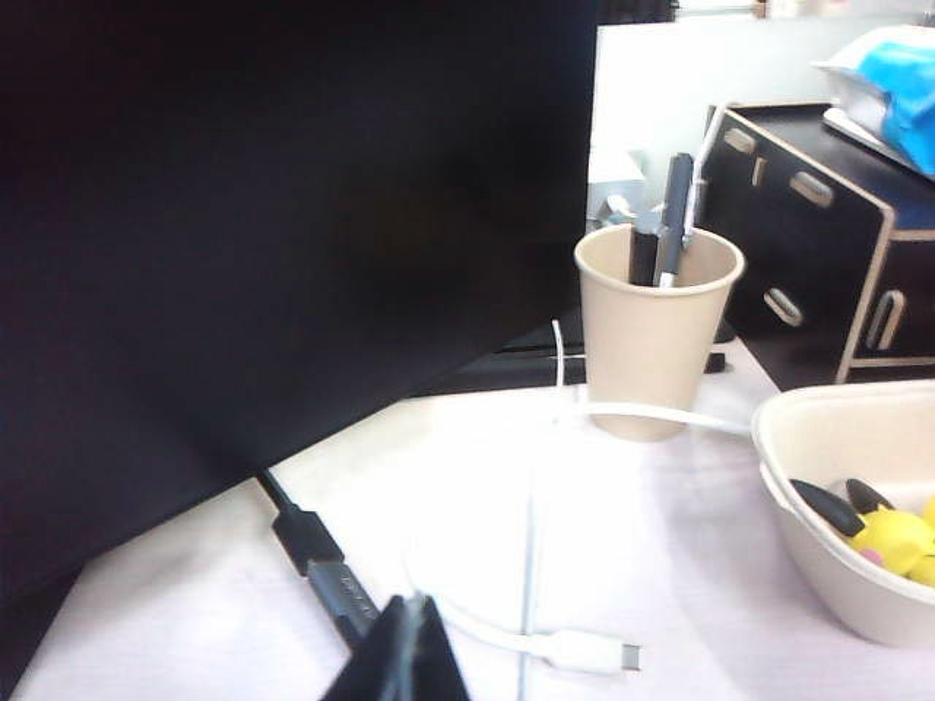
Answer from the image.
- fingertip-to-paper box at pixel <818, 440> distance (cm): 25.2
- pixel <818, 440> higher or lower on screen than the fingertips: higher
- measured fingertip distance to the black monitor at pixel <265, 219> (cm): 15.6
